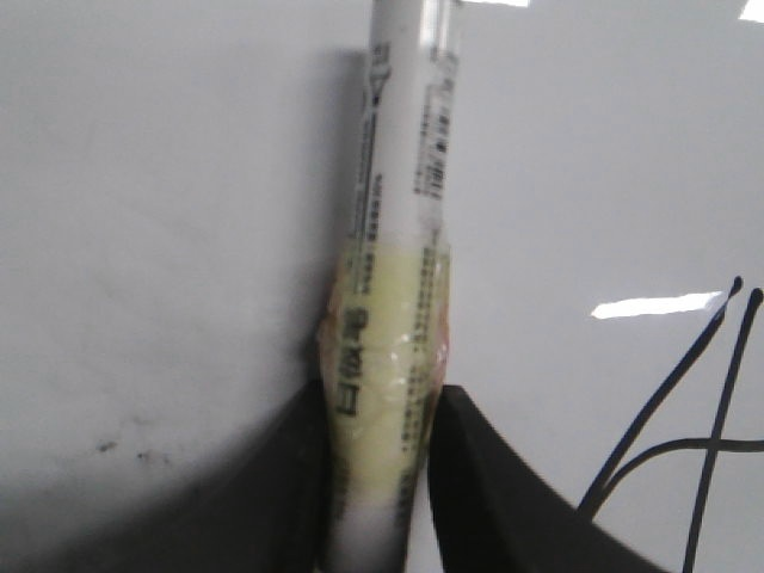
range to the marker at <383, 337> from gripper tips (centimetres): 3.4
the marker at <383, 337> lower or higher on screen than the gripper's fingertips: higher
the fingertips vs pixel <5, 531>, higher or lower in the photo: higher
